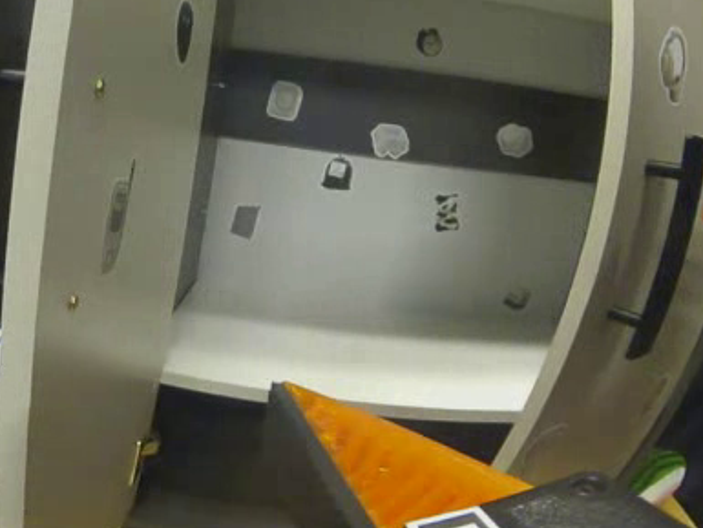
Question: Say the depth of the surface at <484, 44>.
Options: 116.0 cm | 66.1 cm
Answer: 66.1 cm

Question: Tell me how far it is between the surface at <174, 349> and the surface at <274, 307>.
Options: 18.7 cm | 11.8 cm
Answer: 18.7 cm

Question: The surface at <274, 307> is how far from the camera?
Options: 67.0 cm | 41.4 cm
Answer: 67.0 cm

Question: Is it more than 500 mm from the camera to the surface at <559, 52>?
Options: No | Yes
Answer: Yes

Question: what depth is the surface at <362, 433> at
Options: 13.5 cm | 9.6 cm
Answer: 13.5 cm

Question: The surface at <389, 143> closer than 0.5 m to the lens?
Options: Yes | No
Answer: No

